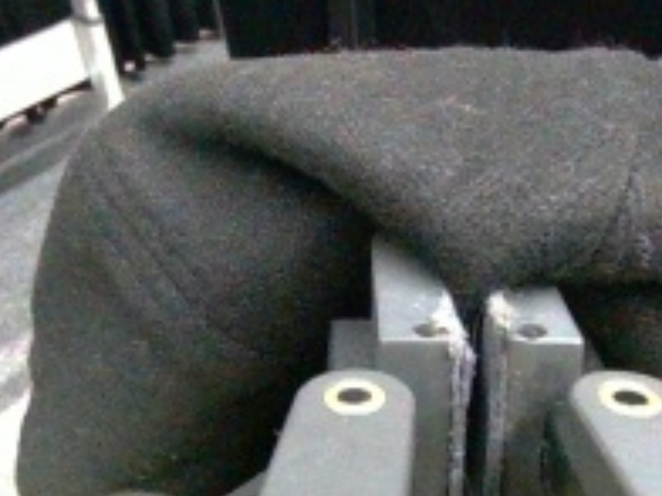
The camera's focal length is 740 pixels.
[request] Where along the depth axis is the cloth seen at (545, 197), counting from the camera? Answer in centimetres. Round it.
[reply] 8 centimetres
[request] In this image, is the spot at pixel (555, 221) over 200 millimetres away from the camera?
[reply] nope
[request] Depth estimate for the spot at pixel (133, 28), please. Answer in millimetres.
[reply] 2304 millimetres
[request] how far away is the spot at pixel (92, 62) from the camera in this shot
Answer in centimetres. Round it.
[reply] 182 centimetres
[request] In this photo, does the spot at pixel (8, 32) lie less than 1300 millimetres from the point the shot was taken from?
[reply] nope
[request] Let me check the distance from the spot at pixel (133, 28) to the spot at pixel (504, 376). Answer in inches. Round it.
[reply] 95 inches
